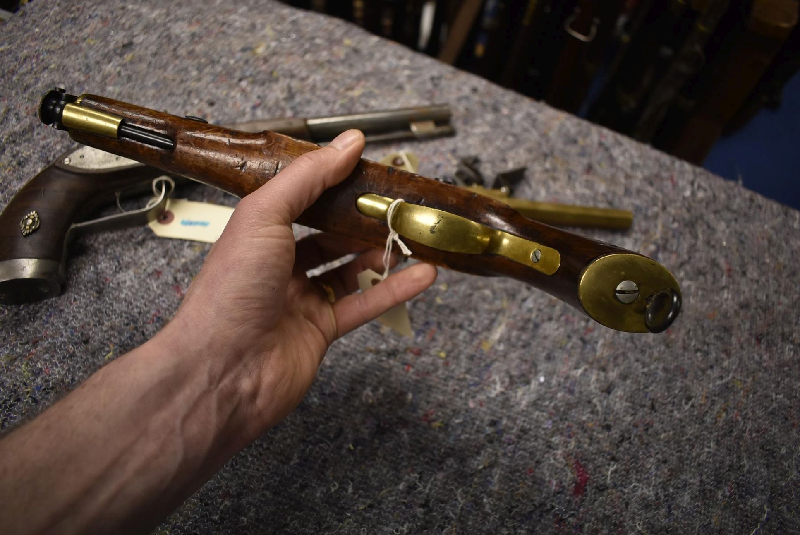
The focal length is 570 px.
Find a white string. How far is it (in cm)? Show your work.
Pixel: (392, 238)
Opposite edges: (387, 276), (395, 199)
Span in the image = √((395 - 387)² + (276 - 199)²) = 77 px
Real span ≈ 3.8 cm
Depth = focal length · real span / span in the image = 570 · 3.8 / 77 = 28.1 cm
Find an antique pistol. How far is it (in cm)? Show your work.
Pixel: (367, 205)
Opposite edges: (41, 104), (679, 301)
Span in the image = √((679 - 41)² + (301 - 104)²) = 668 px
Real span ≈ 33.2 cm
Depth = focal length · real span / span in the image = 570 · 33.2 / 668 = 28.3 cm
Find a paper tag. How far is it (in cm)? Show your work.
Pixel: (191, 221)
Opposite edges: (147, 224), (230, 218)
Span in the image = √((230 - 147)² + (224 - 218)²) = 83 px
Real span ≈ 5.7 cm
Depth = focal length · real span / span in the image = 570 · 5.7 / 83 = 39.1 cm
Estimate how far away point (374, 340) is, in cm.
37.9
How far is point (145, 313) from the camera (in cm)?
36.5
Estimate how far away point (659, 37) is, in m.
0.512
